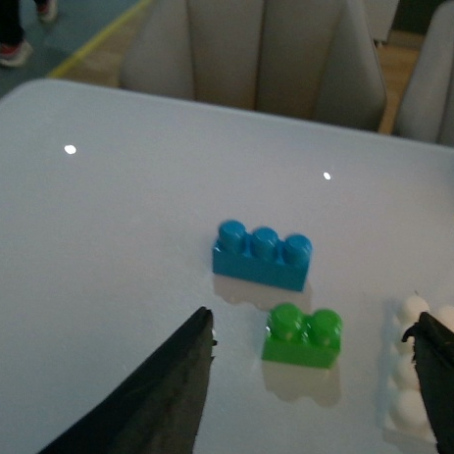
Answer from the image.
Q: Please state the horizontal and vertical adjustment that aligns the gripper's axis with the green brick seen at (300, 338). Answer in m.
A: It's 0.01 metres right and 0.16 metres down.
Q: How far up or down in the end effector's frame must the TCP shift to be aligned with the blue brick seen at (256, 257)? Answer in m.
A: Move 0.13 metres down.
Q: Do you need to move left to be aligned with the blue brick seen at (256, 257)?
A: yes
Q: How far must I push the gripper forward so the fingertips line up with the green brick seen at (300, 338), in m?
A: Approximately 0.16 metres.
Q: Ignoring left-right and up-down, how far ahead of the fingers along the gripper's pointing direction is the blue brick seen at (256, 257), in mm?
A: About 238 millimetres along the axis.
